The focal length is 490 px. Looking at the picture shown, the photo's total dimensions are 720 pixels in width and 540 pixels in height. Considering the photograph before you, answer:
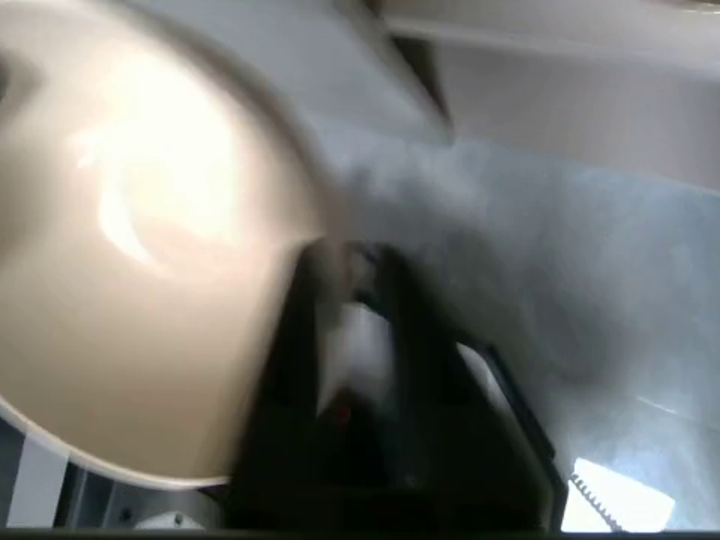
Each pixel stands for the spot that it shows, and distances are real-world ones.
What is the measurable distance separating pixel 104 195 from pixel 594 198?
64.3 centimetres

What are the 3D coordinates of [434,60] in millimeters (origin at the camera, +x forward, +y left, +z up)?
(586, -87, 249)

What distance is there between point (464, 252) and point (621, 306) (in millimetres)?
215

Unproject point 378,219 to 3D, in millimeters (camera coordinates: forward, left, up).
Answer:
(779, -28, 80)

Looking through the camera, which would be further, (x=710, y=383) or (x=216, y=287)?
(x=710, y=383)

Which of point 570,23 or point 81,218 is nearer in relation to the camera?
point 81,218

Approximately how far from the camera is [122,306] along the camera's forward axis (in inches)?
6.66

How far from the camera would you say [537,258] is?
70.5cm

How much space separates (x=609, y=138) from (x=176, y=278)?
50.2 cm

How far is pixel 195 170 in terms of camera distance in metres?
0.160

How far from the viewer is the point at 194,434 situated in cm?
14.6

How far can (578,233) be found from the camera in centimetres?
68.2

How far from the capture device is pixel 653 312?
658mm

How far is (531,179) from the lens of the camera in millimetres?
692

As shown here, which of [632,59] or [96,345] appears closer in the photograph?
[96,345]

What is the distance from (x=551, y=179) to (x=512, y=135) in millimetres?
152

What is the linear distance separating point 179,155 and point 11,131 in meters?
0.055

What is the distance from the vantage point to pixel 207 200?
0.535 feet

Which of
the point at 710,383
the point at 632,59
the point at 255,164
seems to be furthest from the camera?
the point at 710,383

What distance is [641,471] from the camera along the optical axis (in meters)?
0.675

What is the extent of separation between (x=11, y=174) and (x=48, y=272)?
0.116ft

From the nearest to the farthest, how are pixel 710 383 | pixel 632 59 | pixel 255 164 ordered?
1. pixel 255 164
2. pixel 632 59
3. pixel 710 383

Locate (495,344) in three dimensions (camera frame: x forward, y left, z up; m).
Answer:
(0.737, -0.197, -0.109)
